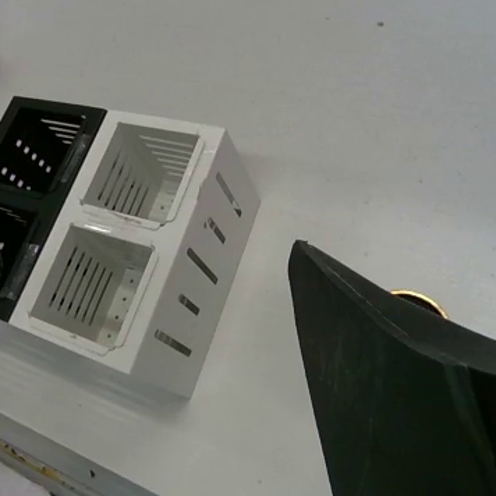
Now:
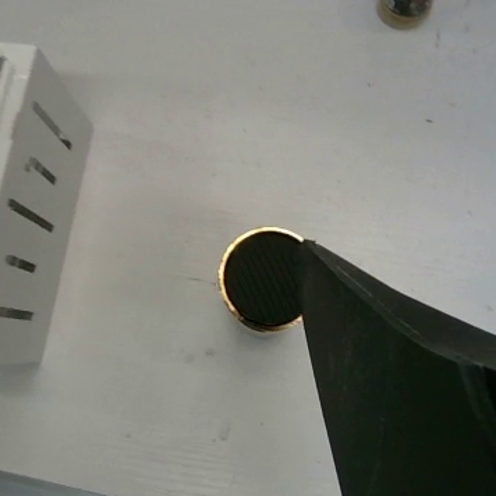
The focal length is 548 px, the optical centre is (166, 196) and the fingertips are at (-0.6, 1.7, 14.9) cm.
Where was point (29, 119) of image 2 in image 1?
[212, 186]
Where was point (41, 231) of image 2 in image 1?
[207, 281]
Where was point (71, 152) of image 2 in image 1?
[240, 219]
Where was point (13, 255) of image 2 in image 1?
[183, 295]
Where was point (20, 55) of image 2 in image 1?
[211, 134]
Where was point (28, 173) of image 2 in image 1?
[205, 229]
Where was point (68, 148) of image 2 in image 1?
[239, 215]
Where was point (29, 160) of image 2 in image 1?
[207, 219]
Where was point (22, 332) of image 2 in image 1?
[180, 365]
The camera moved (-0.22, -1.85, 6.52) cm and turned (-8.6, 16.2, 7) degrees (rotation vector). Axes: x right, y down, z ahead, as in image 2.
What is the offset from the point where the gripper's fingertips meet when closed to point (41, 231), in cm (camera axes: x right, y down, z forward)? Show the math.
Match in image 1: (207, 281)
Lens distortion: small
Corrected for the turn = (207, 281) rotated by (8.6, -16.2, -7) degrees = (56, 202)
Parallax in y = 202 − 231 = -29 px
Pixels from centre = 202 − 196 = 6 px
Depth = (focal length × move down − pixels from centre × move ahead) ÷ parallax = (548 × (-1.85) − 6 × 6.52) ÷ (-29) = (-1013.8 − 39.12) ÷ (-29) = -1052.92 ÷ (-29) = 36.3 cm
Right of the camera = (x − centre x) × depth ÷ focal length = (41 − 166) × 36.3 ÷ 548 = -8.3 cm
Down from the camera = (y − centre y) × depth ÷ focal length = (231 − 196) × 36.3 ÷ 548 = 2.3 cm
From the fingertips = (right, down, depth) − fingertips = (-8.3, 2.3, 36.3) − (-0.6, 1.7, 14.9) = (-7.7, 0.6, 21.4) cm
Would closing now pinch that exact spot? no
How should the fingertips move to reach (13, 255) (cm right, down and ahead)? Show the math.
Match in image 1: (183, 295)
Lens distortion: small
Corrected for the turn = (183, 295) rotated by (8.6, -16.2, -7) degrees = (33, 220)
Parallax in y = 220 − 255 = -35 px
Pixels from centre = 220 − 196 = 24 px
Depth = (focal length × move down − pixels from centre × move ahead) ÷ parallax = (548 × (-1.85) − 24 × 6.52) ÷ (-35) = (-1013.8 − 156.48) ÷ (-35) = -1170.28 ÷ (-35) = 33.4 cm
Right of the camera = (x − centre x) × depth ÷ focal length = (13 − 166) × 33.4 ÷ 548 = -9.3 cm
Down from the camera = (y − centre y) × depth ÷ focal length = (255 − 196) × 33.4 ÷ 548 = 3.6 cm
From the fingertips = (right, down, depth) − fingertips = (-9.3, 3.6, 33.4) − (-0.6, 1.7, 14.9) = (-8.7, 1.9, 18.5) cm
Would closing now pinch that exact spot? no
